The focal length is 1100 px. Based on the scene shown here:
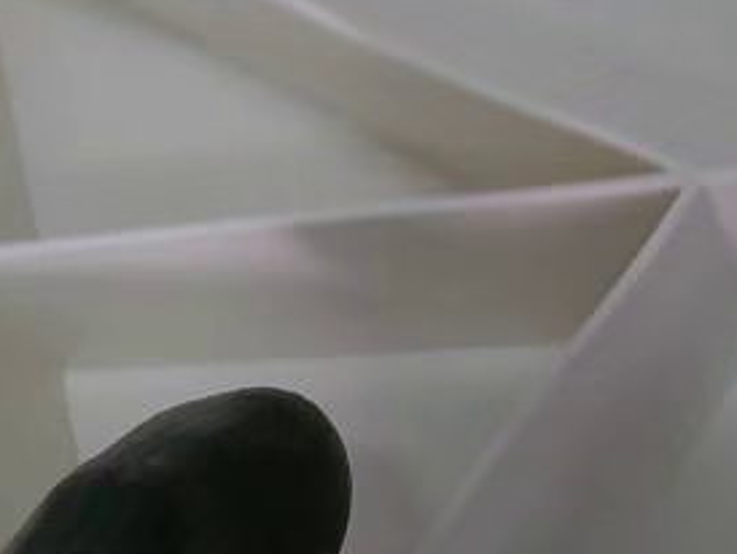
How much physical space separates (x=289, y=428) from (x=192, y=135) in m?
0.071

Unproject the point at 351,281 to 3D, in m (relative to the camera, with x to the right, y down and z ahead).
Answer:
(-0.002, 0.001, 0.115)

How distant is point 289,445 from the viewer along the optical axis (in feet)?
0.304

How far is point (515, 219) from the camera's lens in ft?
0.336

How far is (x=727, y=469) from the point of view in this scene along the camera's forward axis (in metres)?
0.105

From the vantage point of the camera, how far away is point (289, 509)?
91 millimetres

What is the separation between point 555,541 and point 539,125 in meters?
0.046

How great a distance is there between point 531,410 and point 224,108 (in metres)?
0.073

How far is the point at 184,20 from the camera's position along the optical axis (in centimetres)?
16.1

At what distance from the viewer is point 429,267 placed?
110 mm

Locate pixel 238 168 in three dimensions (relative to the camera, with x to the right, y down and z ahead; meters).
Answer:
(-0.016, -0.014, 0.149)

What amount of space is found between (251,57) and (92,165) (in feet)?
0.092

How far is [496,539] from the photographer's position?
9.9 cm

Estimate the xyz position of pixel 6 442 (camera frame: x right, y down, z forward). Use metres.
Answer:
(-0.041, 0.019, 0.133)

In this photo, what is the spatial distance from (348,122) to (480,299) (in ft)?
0.135

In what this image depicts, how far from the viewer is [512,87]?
129 mm

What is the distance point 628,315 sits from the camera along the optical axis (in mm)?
95

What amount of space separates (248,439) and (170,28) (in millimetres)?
91
